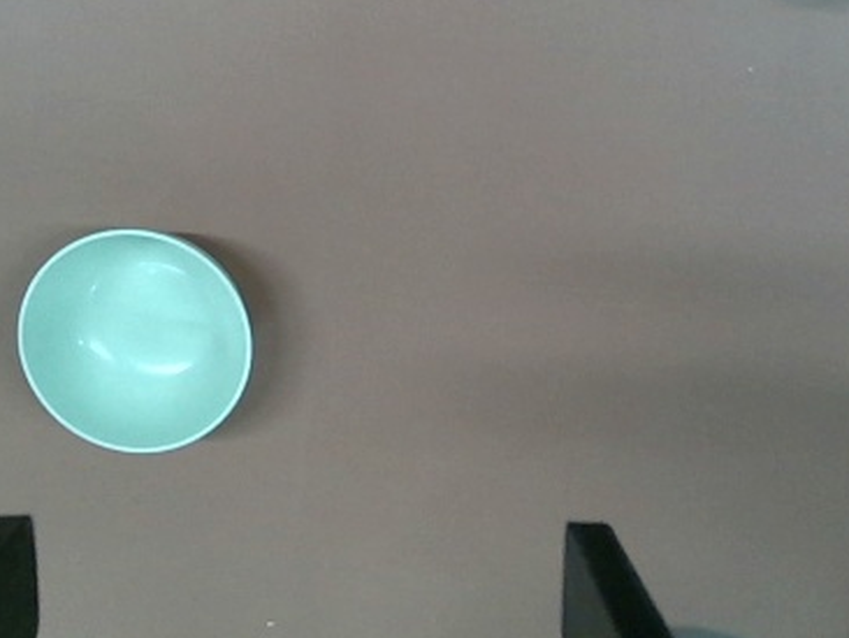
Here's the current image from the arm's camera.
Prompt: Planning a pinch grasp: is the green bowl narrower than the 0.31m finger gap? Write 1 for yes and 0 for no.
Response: 1

